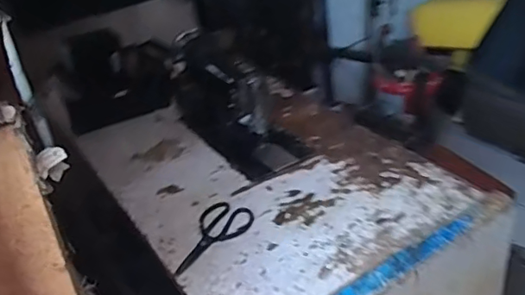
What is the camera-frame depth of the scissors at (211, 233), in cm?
99.2
